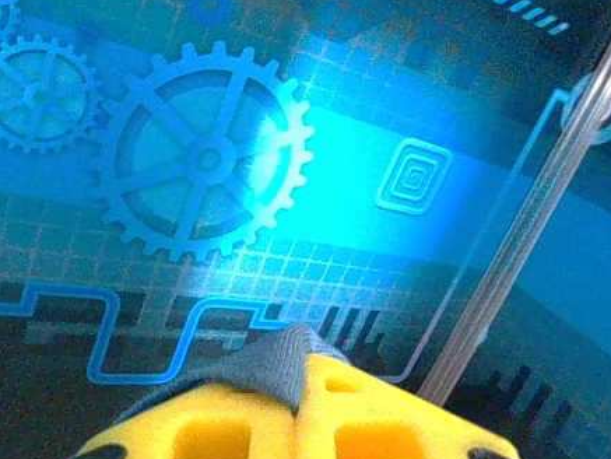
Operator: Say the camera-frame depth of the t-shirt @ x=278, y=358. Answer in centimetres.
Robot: I'd say 8.9 cm.
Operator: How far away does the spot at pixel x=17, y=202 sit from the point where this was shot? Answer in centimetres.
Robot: Maybe 57.9 cm.
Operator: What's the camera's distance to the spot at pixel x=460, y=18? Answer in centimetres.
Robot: Somewhere near 72.8 cm.
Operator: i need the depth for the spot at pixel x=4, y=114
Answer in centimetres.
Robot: Somewhere near 53.0 cm.
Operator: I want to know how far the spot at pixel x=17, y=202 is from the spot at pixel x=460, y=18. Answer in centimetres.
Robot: The distance is about 60.4 cm.
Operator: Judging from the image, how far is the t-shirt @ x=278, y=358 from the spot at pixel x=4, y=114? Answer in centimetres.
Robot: The distance is about 55.0 cm.
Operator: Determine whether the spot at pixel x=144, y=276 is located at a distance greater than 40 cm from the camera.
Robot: yep
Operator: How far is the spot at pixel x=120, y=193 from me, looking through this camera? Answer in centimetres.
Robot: The spot at pixel x=120, y=193 sits about 63.1 cm away.
